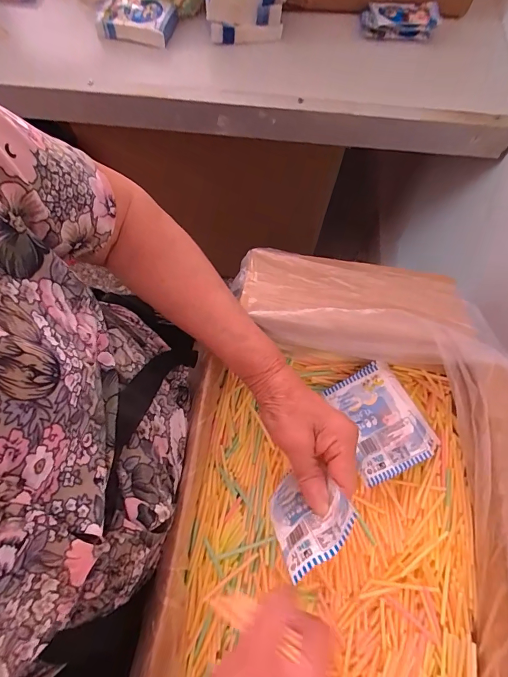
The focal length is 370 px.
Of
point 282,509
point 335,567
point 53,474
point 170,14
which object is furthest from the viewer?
point 170,14

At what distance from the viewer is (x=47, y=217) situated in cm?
24.7

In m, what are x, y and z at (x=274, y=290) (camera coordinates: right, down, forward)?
(0.021, -0.051, 0.390)

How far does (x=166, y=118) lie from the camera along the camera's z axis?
1.675ft

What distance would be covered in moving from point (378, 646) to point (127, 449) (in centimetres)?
29.6

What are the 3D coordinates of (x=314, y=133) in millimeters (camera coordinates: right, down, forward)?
(84, -286, 516)

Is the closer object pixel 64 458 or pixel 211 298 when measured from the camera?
pixel 64 458

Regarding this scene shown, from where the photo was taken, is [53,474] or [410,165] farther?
[410,165]

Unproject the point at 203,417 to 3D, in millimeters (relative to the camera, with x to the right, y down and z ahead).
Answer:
(-47, 73, 344)

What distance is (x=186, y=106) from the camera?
49.5cm

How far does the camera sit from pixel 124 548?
0.28m

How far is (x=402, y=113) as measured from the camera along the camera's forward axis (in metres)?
0.49

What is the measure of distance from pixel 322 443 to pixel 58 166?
10.88 inches

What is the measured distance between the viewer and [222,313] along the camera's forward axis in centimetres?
32.4

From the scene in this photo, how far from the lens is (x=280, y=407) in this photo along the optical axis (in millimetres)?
301

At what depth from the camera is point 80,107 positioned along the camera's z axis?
530 millimetres

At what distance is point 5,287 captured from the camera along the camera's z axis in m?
0.21

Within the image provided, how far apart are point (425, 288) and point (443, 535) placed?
0.821 feet

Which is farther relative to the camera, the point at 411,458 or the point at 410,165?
the point at 410,165

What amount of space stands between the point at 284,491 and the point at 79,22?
719mm

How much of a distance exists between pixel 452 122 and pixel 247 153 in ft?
0.95

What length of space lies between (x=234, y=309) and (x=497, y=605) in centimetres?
32.7

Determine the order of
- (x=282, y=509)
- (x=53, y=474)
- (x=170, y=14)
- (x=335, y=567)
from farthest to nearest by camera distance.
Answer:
(x=170, y=14)
(x=335, y=567)
(x=282, y=509)
(x=53, y=474)
